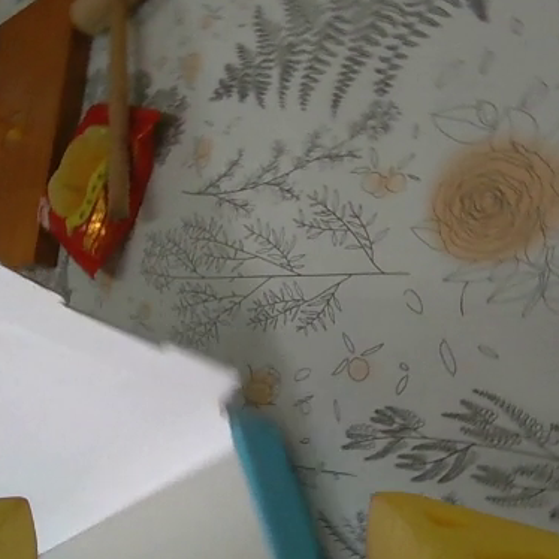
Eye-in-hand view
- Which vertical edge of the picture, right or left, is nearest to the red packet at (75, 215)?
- Left.
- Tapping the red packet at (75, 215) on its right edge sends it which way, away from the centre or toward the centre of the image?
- Away from the centre.
